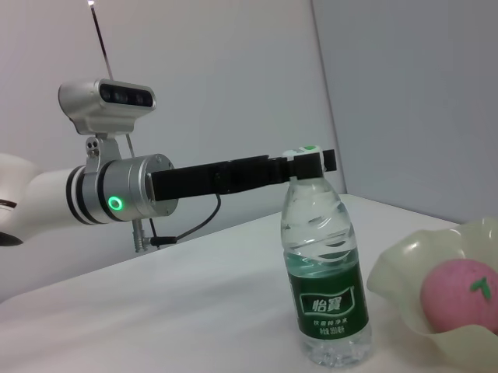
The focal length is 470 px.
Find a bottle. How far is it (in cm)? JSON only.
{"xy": [319, 241], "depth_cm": 36.7}
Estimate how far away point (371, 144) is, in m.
0.761
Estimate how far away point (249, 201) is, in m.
0.845
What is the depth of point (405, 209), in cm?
72.4
